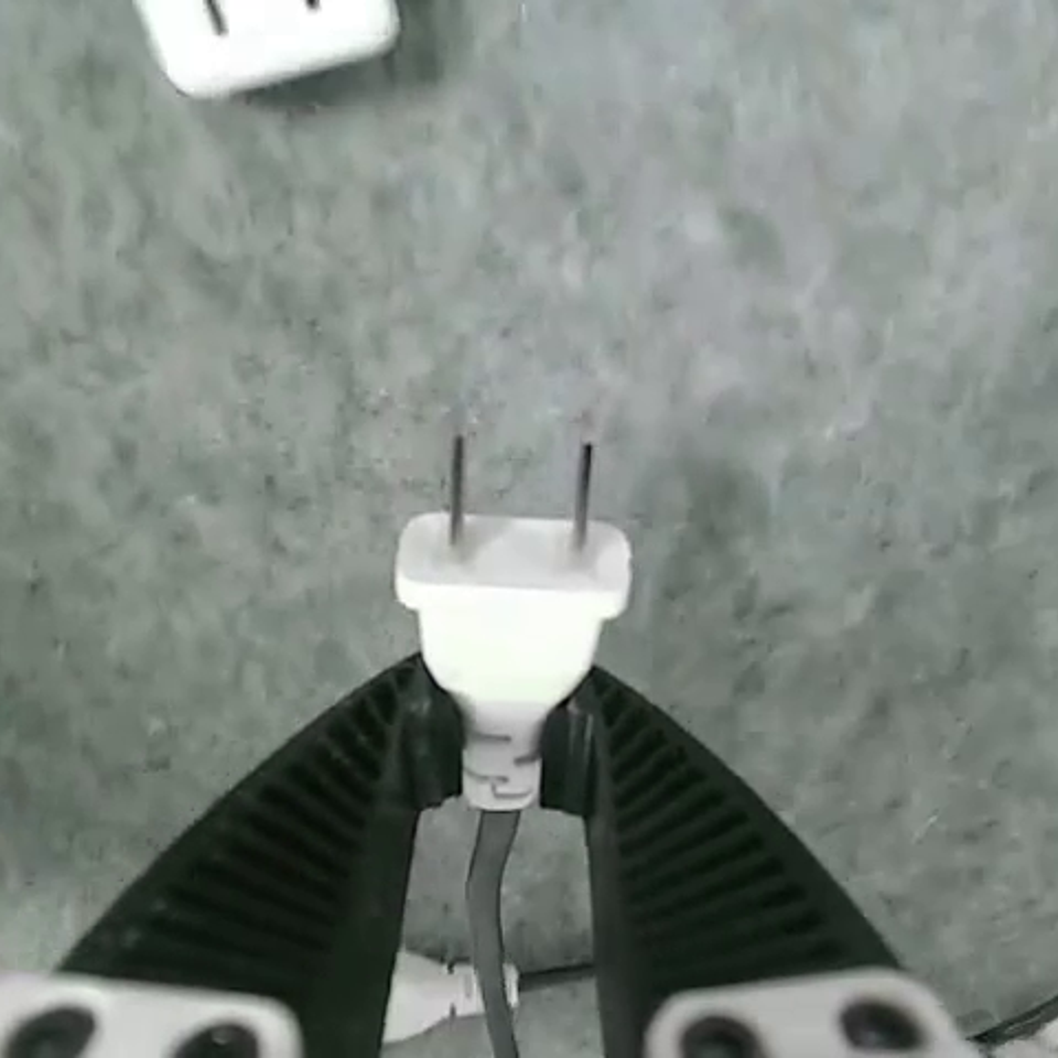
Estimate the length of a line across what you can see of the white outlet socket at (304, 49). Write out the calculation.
True size ≈ 3.0 cm
Edge pixels: (153, 49), (389, 49)
Size in the image = 389 − 153 = 236 px
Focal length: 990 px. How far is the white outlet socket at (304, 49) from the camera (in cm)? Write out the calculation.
Distance = focal length × true size ÷ size in the image = 990 × 3.0 ÷ 236 = 12.6 cm
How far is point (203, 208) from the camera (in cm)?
15.2
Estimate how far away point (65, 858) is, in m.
0.201
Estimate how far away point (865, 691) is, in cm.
19.8
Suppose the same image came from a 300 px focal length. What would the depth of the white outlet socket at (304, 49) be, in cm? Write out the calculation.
Distance = focal length × true size ÷ size in the image = 300 × 3.0 ÷ 236 = 3.8 cm
